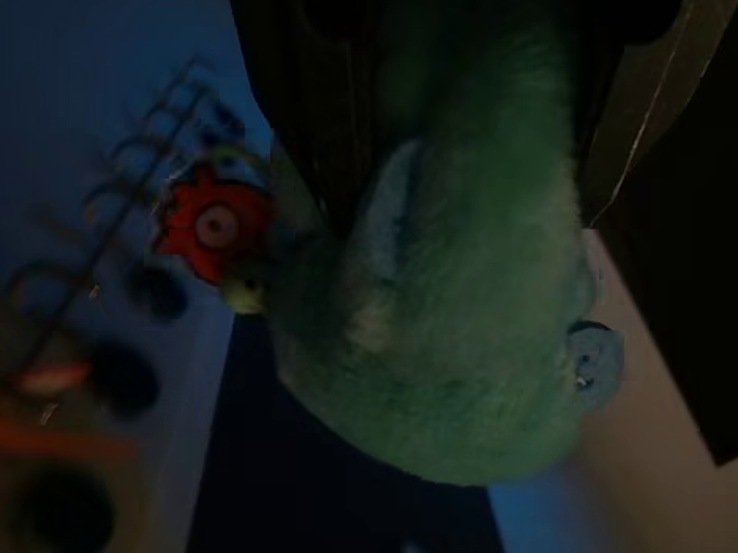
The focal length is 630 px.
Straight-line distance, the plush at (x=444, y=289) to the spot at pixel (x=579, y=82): 2.9 centimeters.
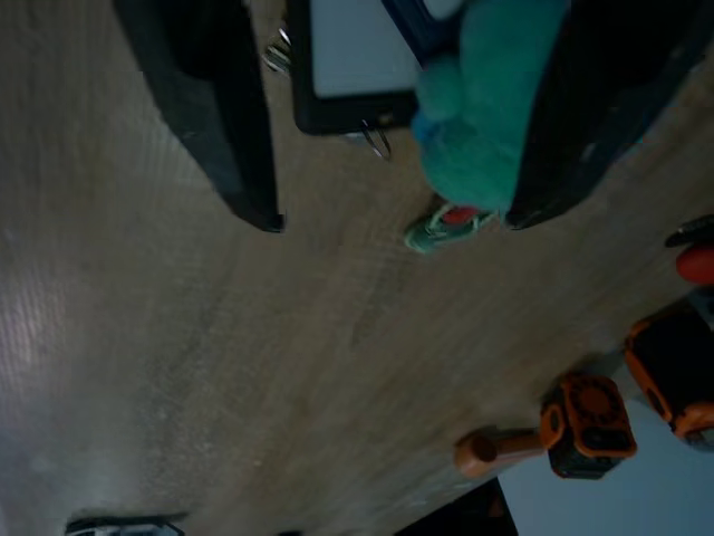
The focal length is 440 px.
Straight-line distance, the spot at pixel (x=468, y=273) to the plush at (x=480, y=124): 15.4 centimeters.
